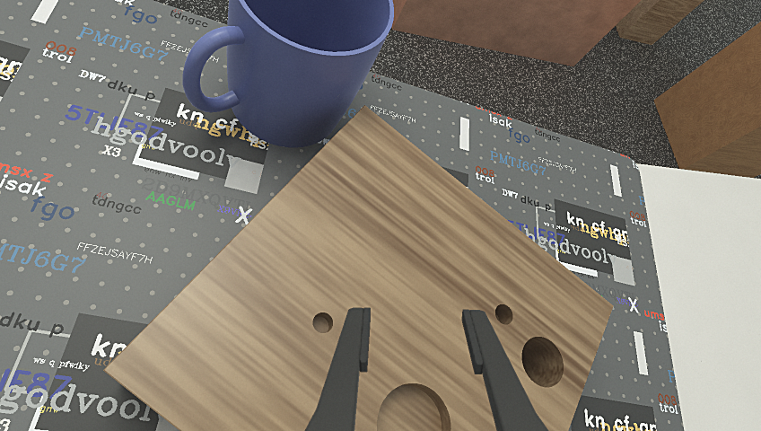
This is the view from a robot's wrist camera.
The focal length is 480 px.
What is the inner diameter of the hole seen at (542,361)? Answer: 1.2 inches.
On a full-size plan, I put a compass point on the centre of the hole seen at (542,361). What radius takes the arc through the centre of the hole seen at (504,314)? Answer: 1.4 inches.
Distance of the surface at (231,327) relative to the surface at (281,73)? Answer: 5.8 inches.
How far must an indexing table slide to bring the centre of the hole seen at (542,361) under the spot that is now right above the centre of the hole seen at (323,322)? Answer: 5.4 inches.
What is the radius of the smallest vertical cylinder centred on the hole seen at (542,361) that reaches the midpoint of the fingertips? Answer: 5.2 inches.
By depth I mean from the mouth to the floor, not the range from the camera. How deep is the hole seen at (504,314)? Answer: 0.6 inches.
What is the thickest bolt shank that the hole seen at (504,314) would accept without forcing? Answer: 0.5 inches.
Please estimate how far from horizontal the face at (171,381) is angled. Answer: 0 deg.
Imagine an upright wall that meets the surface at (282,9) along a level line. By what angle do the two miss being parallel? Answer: 3 deg.
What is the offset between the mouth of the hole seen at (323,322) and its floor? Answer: 0.4 inches.
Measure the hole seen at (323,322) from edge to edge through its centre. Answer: 0.4 inches.
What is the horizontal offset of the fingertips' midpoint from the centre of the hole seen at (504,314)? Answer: 4.4 inches.
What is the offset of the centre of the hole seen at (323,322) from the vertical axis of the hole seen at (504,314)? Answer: 4.5 inches.
